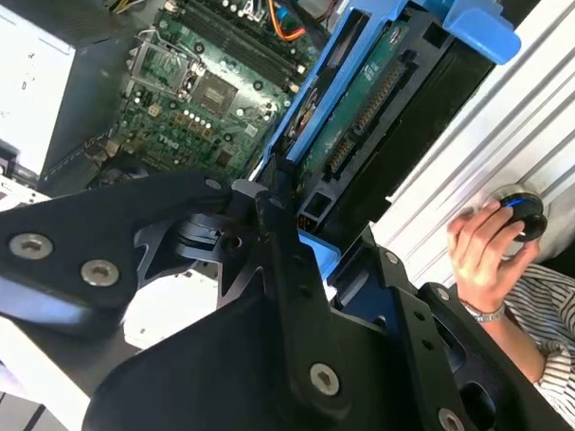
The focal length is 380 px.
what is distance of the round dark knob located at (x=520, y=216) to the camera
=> 46.7 centimeters
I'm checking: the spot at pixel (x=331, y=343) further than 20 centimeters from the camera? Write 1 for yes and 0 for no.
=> 0
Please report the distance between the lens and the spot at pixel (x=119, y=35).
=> 35.4 centimeters
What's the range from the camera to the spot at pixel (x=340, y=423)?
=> 6.6 centimeters
